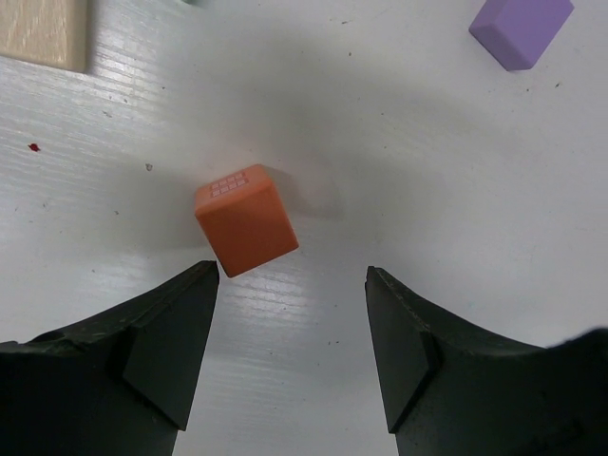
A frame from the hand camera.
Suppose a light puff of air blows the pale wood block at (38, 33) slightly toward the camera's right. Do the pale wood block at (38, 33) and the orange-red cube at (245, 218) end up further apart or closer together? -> closer together
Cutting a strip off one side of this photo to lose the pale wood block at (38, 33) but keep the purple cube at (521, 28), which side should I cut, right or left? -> left
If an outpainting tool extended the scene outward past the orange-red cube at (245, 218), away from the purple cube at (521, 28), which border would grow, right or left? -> left
